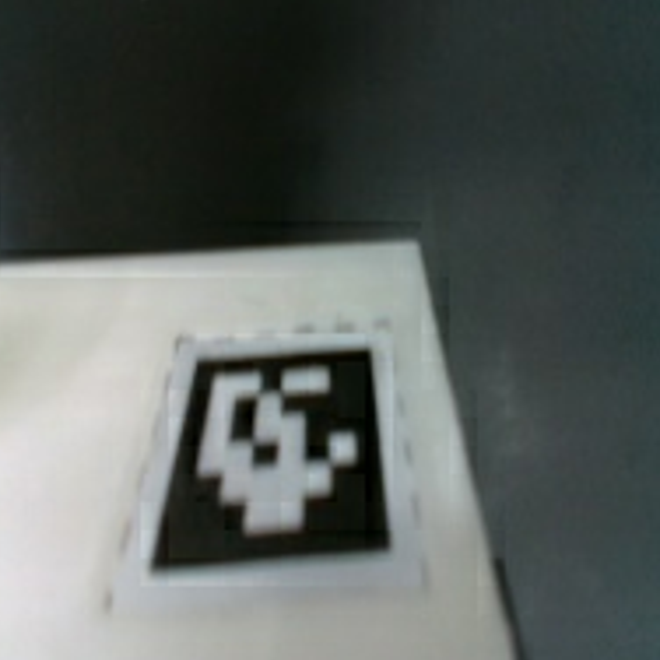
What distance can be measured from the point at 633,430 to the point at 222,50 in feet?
0.383

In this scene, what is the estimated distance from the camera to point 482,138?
122 millimetres

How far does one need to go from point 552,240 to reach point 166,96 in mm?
89

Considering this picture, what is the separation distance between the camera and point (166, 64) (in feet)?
0.377

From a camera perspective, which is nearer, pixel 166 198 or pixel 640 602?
pixel 166 198

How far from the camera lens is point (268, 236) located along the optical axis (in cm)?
12.6

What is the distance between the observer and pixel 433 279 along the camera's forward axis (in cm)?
13.1

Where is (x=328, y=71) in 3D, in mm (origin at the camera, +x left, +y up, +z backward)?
(0, 31, -117)

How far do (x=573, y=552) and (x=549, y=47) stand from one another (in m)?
0.081

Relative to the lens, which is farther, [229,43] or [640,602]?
[640,602]

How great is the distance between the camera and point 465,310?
0.133 metres

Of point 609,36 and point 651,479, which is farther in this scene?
point 651,479

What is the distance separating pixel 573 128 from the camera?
123mm

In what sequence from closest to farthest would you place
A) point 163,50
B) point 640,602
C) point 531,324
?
point 163,50 < point 531,324 < point 640,602

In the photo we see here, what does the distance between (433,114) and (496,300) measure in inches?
1.24

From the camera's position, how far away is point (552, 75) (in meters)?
0.120

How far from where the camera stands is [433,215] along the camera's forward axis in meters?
0.127

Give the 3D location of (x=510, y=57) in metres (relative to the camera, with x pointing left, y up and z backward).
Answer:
(-0.039, 0.033, -0.118)

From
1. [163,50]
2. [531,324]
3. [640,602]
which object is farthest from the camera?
[640,602]

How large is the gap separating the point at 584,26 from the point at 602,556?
85 mm

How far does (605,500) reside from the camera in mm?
151

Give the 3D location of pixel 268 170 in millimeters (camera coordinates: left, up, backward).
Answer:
(14, 20, -122)

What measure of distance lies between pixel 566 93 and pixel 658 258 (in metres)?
0.035
